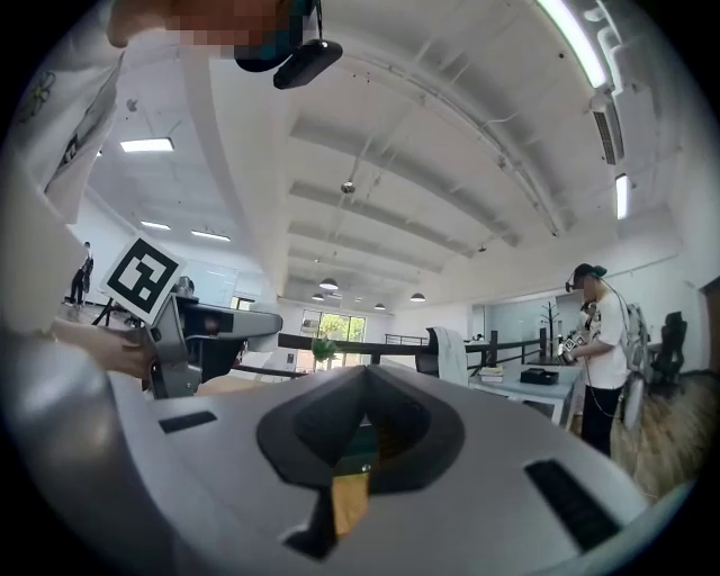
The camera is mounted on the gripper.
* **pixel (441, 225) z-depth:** 3.771m
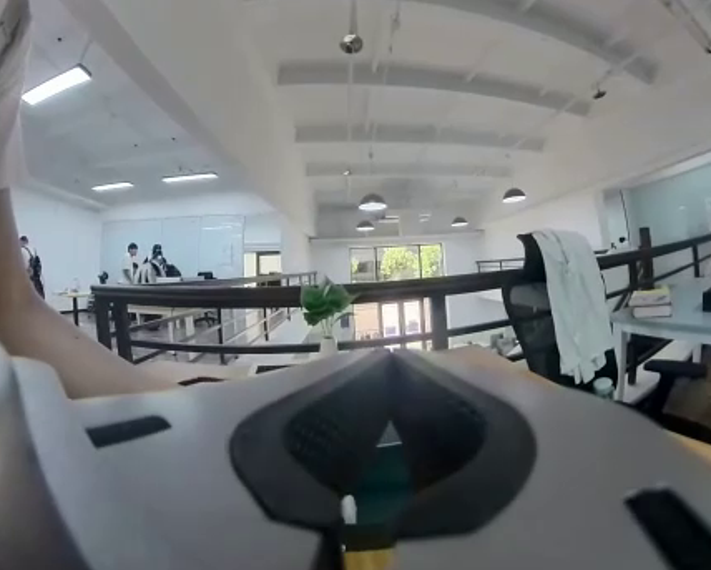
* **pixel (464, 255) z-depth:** 6.247m
